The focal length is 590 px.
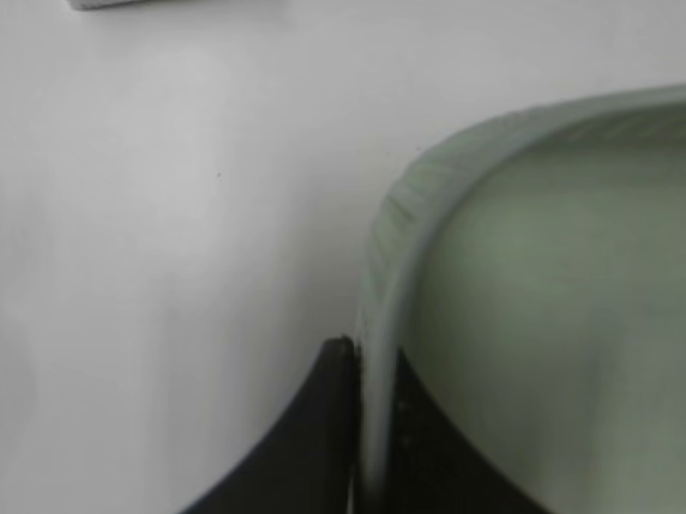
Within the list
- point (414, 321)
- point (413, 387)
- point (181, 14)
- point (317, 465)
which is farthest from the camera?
point (181, 14)

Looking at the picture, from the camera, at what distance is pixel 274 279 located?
220 mm

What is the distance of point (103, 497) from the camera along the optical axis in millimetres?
222

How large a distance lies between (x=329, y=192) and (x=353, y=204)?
0.010 metres

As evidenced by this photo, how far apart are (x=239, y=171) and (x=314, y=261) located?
0.043 m

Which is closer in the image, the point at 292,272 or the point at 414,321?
the point at 414,321

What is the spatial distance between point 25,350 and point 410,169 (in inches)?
5.96

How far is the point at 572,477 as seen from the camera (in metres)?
0.187

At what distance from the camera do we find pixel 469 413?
0.579 ft

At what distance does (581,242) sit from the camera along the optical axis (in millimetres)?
176

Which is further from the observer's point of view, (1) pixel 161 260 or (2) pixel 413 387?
(1) pixel 161 260

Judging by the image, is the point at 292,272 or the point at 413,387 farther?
the point at 292,272

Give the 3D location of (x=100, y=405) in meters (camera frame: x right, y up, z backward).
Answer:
(-0.087, -0.053, -0.217)

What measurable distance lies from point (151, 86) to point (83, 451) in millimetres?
133

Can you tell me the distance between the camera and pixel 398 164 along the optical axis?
0.725ft

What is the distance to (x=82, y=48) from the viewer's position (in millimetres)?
202

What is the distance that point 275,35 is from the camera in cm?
21.0

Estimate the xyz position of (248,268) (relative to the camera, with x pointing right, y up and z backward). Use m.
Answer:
(-0.035, -0.004, -0.218)

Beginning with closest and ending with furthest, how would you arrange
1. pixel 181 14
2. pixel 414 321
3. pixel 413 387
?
pixel 413 387, pixel 414 321, pixel 181 14

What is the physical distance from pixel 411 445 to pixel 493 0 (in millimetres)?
189

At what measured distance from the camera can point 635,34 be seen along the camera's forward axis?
0.226 meters

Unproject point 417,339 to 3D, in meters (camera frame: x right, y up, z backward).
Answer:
(0.022, -0.024, -0.170)

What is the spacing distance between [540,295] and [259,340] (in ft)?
0.338
